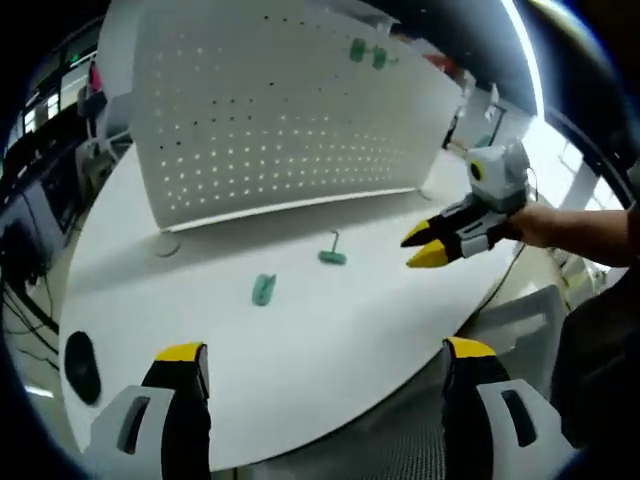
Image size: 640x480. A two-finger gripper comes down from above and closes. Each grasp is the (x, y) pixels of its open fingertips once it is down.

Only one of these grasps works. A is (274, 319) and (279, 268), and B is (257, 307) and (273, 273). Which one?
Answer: B

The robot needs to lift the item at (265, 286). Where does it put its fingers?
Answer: [[257, 316], [268, 266]]

